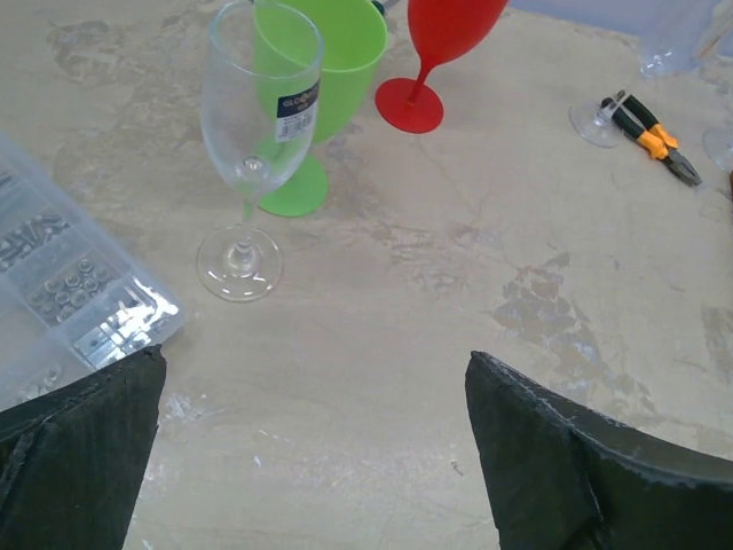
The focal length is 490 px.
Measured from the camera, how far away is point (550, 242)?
0.489m

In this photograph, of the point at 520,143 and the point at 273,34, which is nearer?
the point at 273,34

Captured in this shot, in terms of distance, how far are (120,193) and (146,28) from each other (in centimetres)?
19.5

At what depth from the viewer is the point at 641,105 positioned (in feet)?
1.987

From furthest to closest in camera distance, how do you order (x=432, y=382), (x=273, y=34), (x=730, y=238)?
1. (x=730, y=238)
2. (x=432, y=382)
3. (x=273, y=34)

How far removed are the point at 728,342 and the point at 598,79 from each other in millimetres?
343

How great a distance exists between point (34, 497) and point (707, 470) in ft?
0.335

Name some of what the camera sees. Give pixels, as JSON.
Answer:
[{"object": "clear narrow glass", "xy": [255, 115]}]

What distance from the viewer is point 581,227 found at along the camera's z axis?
509 mm

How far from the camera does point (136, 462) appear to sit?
0.397 ft

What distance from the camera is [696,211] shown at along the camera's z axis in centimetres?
56.6

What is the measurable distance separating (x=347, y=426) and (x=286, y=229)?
16.9cm

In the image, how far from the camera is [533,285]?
0.461 m

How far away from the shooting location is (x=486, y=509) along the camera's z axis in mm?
361

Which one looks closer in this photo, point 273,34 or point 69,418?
point 69,418

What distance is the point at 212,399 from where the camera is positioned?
342mm

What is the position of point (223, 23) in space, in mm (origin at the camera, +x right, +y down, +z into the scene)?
(-62, -108, 209)

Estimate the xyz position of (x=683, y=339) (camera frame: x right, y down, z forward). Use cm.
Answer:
(30.1, 6.2, 48.0)
